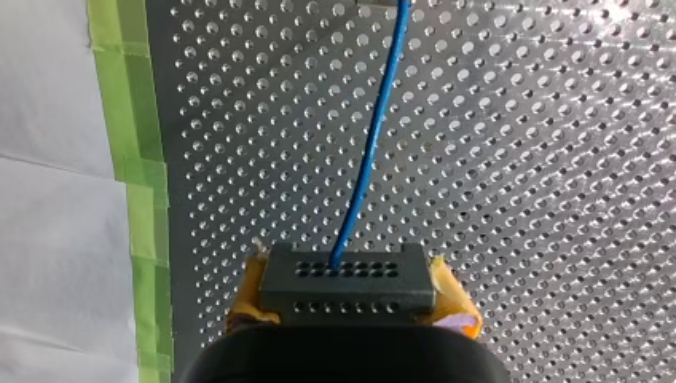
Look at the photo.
Work out whether point <611, 359> or point <208, 53> is the more distant one. -> point <611, 359>
Work out whether point <161, 329> or the perforated tabletop at <517, 160> is the more distant one. -> point <161, 329>
Work out whether point <541, 61> or point <298, 232> is the more distant one. -> point <298, 232>
